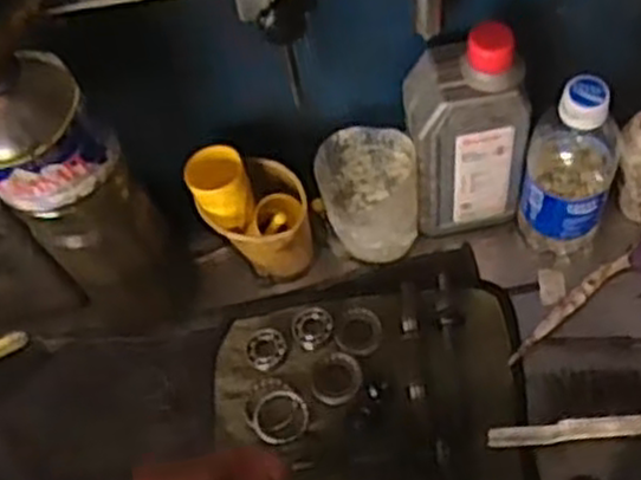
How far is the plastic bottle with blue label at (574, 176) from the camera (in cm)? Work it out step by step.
Edge pixels: (592, 74), (554, 254)
Real size ≈ 13.3 cm
Size in the image = √((592 - 554)² + (254 - 74)²) = 184 px
Focal length ≈ 880 px
Depth = focal length · real size / size in the image = 880 · 13.3 / 184 = 63.6 cm
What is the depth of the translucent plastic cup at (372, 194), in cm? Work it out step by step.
Edge pixels: (367, 126), (367, 263)
Real size ≈ 10.2 cm
Size in the image = 263 - 126 = 137 px
Depth = focal length · real size / size in the image = 880 · 10.2 / 137 = 65.5 cm
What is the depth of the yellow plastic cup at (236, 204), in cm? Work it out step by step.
Edge pixels: (195, 152), (311, 265)
Real size ≈ 11.7 cm
Size in the image = √((311 - 195)² + (265 - 152)²) = 162 px
Depth = focal length · real size / size in the image = 880 · 11.7 / 162 = 63.6 cm
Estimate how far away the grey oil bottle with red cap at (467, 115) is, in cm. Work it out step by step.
Edge pixels: (476, 24), (503, 222)
Real size ≈ 14.3 cm
Size in the image = √((503 - 476)² + (222 - 24)²) = 200 px
Depth = focal length · real size / size in the image = 880 · 14.3 / 200 = 62.9 cm
